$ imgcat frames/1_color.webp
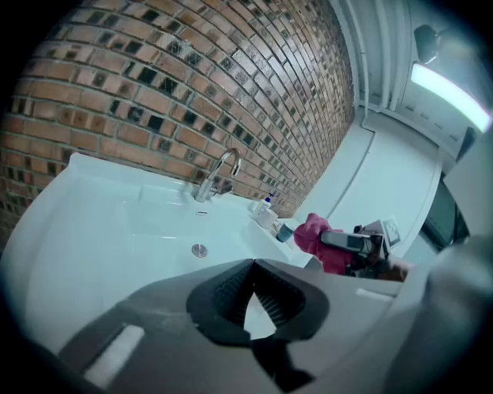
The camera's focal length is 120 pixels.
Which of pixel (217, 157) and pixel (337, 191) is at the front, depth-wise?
pixel (217, 157)
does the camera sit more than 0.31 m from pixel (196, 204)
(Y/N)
Y.
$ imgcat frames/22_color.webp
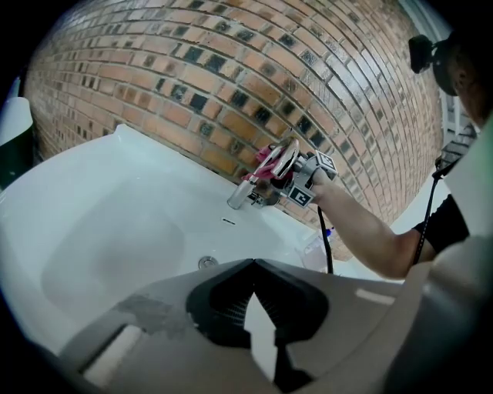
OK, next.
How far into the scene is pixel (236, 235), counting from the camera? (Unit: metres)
0.342
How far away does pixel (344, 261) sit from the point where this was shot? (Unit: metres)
0.832
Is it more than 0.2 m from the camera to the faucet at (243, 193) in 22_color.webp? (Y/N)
Y.
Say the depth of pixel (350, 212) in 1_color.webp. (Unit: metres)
1.071
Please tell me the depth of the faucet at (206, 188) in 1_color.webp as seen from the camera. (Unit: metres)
0.461
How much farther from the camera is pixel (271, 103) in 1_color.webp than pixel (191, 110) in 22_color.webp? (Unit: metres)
0.183
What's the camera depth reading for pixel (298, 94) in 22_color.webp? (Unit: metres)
0.249
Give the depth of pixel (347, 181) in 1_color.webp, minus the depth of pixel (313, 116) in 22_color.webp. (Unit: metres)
0.856
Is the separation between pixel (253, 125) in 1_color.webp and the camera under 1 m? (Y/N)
Y.
